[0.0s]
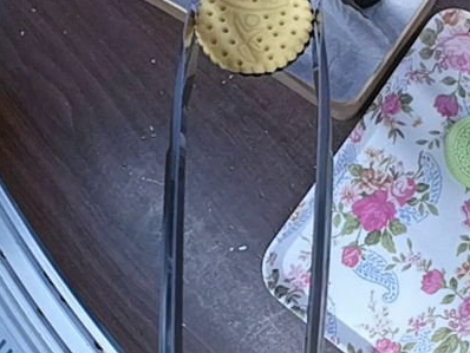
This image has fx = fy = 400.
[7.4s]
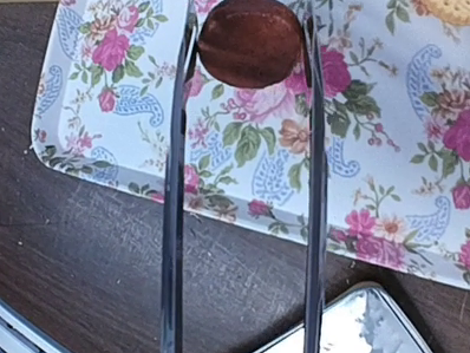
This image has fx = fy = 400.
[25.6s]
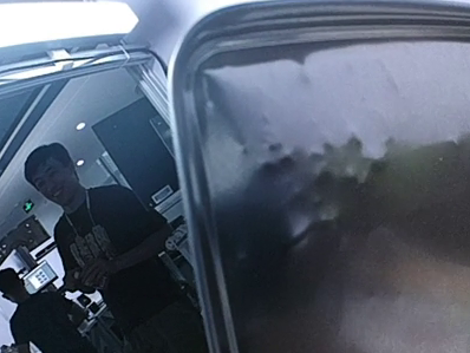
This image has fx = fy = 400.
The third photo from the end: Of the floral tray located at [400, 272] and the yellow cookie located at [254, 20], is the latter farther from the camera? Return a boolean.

false

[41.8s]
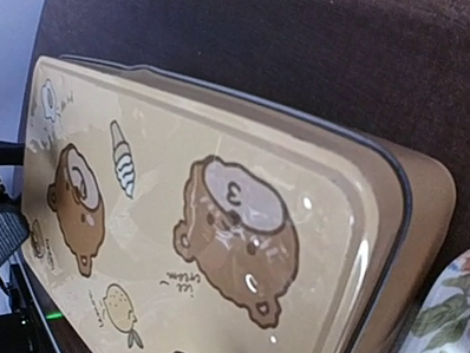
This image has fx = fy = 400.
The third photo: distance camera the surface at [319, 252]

3.6 inches, roughly.

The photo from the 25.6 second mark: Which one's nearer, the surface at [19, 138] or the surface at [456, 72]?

Pretty sure it's the surface at [456, 72].

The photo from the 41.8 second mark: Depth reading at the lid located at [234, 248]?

It's about 3.7 inches away.

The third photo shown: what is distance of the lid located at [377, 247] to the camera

About 3.8 inches from the camera.

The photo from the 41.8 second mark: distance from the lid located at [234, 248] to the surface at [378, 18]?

Estimated: 3.5 inches.

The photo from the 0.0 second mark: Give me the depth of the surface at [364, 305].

Approximately 9.0 inches.

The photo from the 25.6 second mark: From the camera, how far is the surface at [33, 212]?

Estimated at 164.0 inches.

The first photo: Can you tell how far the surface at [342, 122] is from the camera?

The camera is 9.4 inches from the surface at [342, 122].

